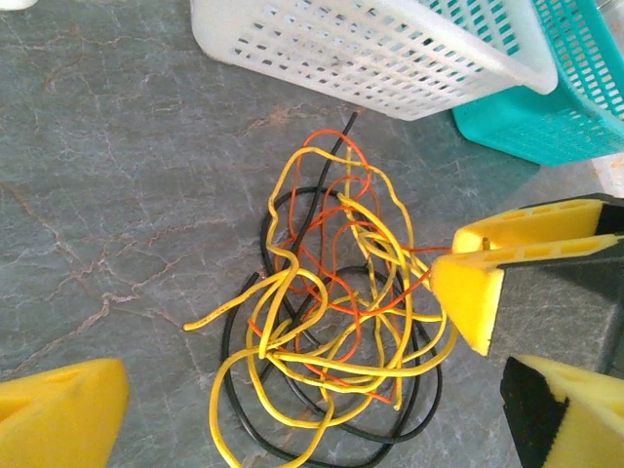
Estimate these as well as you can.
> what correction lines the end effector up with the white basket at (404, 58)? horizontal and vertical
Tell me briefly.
Go 5.2 centimetres to the right and 6.7 centimetres up.
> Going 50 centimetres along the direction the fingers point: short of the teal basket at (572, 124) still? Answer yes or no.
no
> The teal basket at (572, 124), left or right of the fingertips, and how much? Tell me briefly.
Should be 22.4 centimetres to the right.
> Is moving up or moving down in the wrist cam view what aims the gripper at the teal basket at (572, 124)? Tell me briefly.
Shift up, then it points at the teal basket at (572, 124).
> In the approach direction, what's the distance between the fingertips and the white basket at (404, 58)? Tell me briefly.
Still 17.6 centimetres.
